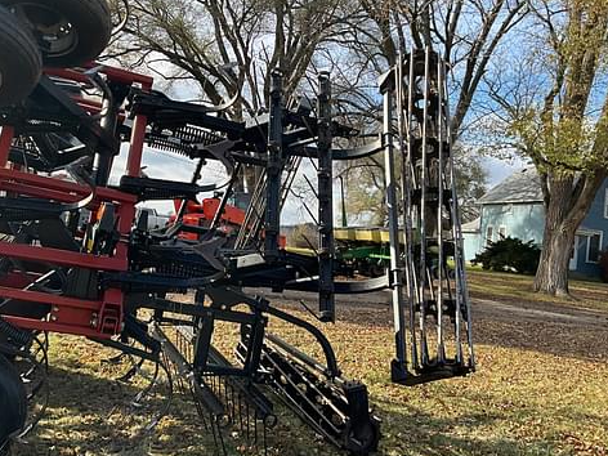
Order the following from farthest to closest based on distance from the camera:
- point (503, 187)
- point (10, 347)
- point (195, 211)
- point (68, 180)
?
point (503, 187), point (195, 211), point (68, 180), point (10, 347)

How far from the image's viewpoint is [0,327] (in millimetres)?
3588

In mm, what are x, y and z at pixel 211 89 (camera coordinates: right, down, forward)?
(-2997, -4508, 21036)

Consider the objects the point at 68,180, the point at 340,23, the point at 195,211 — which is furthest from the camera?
the point at 340,23

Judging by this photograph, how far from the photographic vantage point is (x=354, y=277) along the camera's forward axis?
658 inches

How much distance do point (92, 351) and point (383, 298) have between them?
878 cm

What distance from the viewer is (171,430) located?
4420 millimetres

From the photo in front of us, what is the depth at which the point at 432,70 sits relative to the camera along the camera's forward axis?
4300mm

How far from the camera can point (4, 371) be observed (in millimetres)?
3419

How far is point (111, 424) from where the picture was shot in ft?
14.6

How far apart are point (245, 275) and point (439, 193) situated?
51.7 inches

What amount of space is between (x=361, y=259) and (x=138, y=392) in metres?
14.1

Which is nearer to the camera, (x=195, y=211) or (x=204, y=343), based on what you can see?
(x=204, y=343)

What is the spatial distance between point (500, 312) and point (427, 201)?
34.0ft

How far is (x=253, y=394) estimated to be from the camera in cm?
443

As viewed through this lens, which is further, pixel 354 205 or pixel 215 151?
pixel 354 205

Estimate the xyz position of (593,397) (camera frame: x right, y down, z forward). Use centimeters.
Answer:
(282, 165, 668)

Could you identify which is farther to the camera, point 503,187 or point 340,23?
point 503,187

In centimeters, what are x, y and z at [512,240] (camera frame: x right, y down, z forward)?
(1060, 60, 3425)

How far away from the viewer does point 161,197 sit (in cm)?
409

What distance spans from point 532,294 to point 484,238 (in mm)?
24245

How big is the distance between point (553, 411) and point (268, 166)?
363 cm

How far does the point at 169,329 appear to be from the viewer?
6.99m
